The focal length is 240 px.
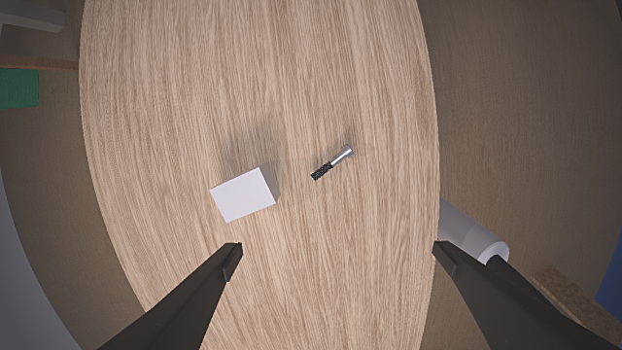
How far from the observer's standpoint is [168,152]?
1.082 ft

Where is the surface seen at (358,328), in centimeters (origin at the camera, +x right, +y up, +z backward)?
(9.1, -29.5, -39.7)

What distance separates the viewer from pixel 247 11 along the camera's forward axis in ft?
0.922

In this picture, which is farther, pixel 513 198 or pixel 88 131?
pixel 513 198

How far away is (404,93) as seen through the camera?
0.303 metres

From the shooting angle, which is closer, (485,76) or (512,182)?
(485,76)

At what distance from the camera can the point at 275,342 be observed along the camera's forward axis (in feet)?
1.354

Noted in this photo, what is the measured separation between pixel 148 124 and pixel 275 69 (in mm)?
222

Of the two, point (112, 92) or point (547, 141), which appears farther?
point (547, 141)

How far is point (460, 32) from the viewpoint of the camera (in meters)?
1.037

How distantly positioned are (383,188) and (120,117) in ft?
1.462

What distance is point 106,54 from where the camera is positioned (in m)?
0.292

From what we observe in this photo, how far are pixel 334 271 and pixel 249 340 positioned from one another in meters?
0.261

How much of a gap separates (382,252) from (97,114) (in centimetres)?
56.3

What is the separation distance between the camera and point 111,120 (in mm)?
319

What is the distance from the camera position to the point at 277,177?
33.4 cm

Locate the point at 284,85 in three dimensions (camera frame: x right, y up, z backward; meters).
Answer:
(-0.036, 0.119, -0.305)
